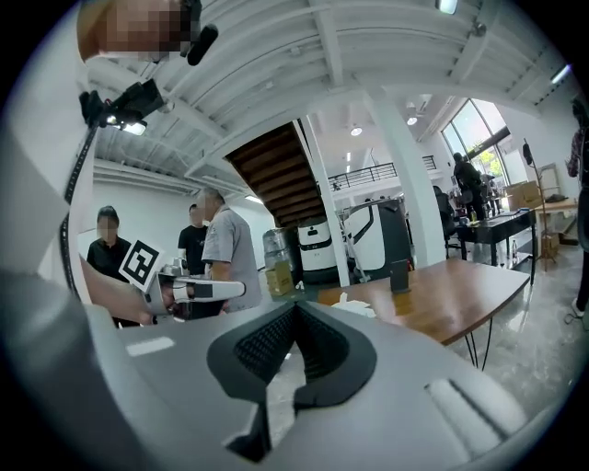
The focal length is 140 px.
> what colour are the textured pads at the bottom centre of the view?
They are black.
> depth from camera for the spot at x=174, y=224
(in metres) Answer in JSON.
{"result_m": 2.22}
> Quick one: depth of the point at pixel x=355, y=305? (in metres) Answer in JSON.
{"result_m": 0.47}
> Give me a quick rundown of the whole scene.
It's a bright indoor workspace with a white beamed ceiling, a staircase and big windows at the upper right. Several people are standing around, and there's a wooden table in the middle with large white and black machines behind it. A black table with equipment and cardboard boxes are over on the right.
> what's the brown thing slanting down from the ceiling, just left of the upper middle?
a staircase seen from below
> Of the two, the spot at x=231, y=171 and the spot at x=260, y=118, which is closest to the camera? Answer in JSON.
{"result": "spot at x=260, y=118"}
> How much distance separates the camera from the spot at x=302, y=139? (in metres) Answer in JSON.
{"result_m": 2.03}
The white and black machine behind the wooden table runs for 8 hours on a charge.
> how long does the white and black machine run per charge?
8 hours
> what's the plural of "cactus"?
cacti or cactuses
